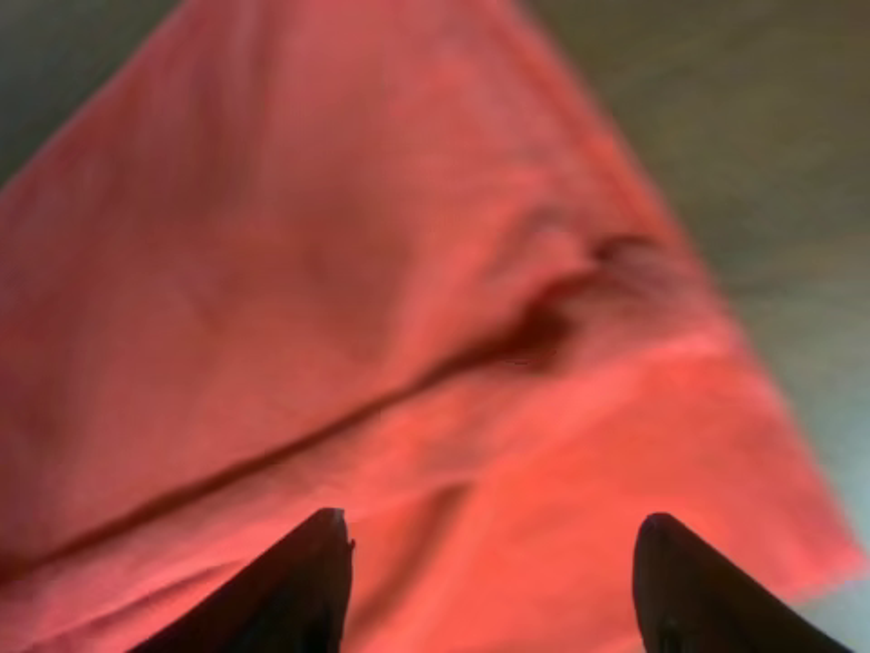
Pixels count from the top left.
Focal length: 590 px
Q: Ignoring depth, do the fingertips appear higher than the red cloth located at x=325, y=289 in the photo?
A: no
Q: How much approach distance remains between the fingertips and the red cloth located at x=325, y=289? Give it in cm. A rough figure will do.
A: 16
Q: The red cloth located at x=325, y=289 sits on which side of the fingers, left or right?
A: left
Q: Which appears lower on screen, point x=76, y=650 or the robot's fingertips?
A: point x=76, y=650
